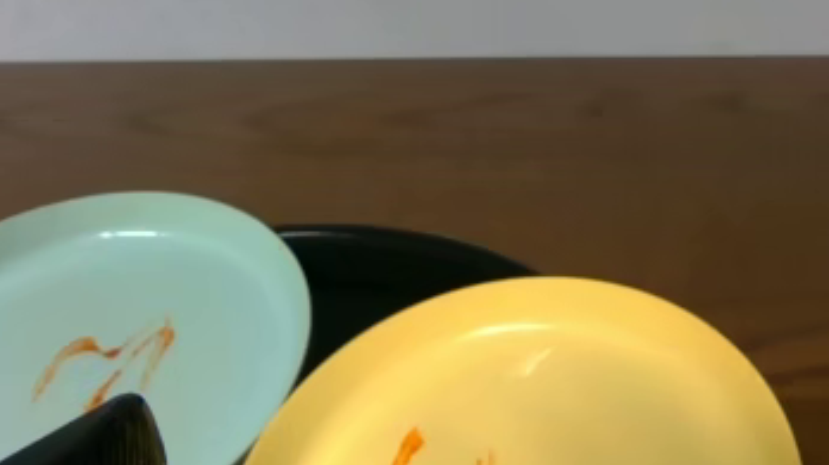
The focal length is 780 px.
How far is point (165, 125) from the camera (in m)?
0.537
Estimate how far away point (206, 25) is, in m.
0.615
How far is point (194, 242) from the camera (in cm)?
36.3
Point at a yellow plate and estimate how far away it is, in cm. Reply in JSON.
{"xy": [534, 447], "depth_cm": 27.2}
